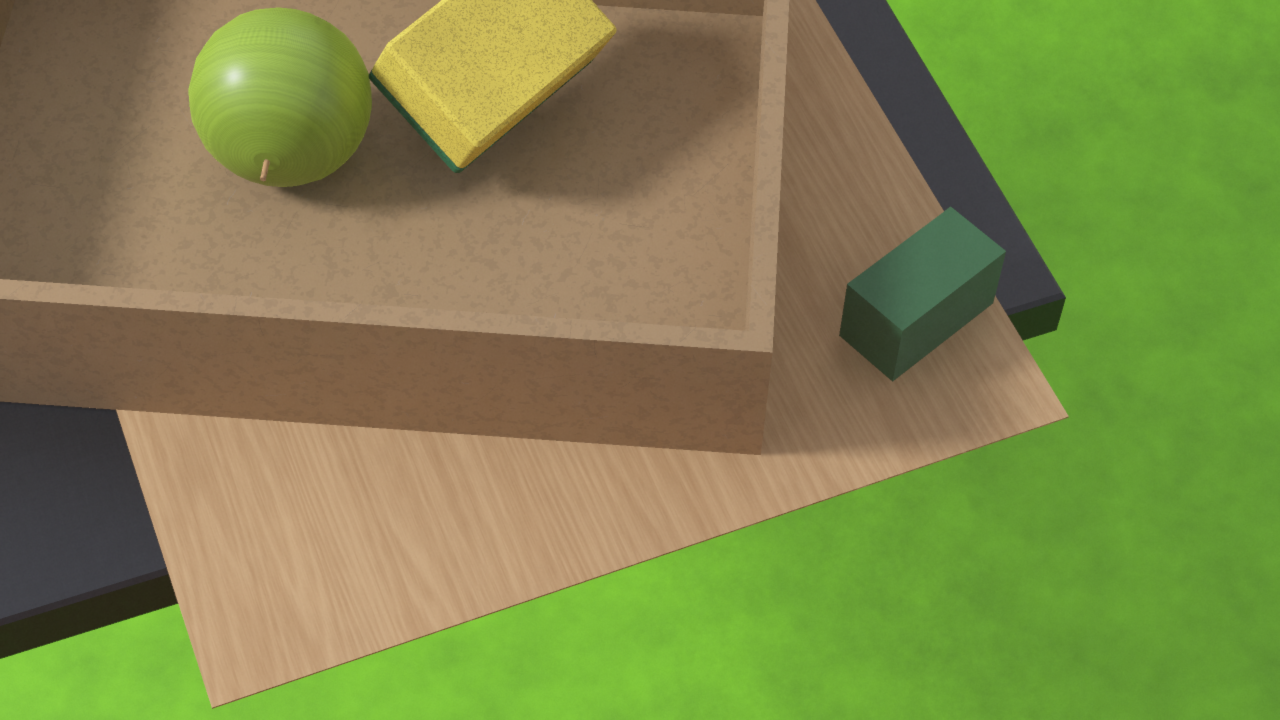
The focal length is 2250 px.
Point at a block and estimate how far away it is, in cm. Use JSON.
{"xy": [921, 293], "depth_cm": 95.1}
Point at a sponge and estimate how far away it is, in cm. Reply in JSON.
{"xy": [485, 67], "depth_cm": 98.3}
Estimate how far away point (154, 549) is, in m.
0.92
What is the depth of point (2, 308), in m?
0.90
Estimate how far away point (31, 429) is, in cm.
95.0
